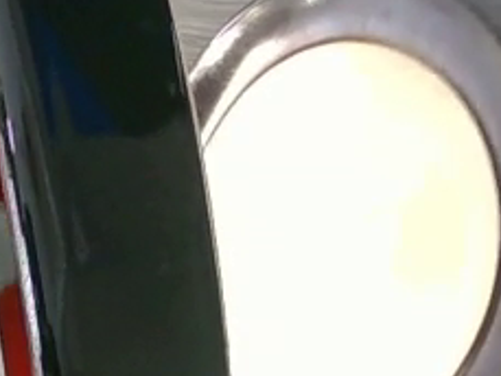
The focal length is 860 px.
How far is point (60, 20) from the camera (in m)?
0.088
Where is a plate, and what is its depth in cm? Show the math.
Pixel: (103, 189)
Edge pixels: (19, 259), (209, 229)
Apparent size = √((209 − 19)² + (259 − 229)²) = 192 px
True size ≈ 2.1 cm
Depth = focal length × true size ÷ apparent size = 860 × 2.1 ÷ 192 = 9.4 cm
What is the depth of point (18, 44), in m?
0.086
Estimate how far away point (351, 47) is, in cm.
35.3
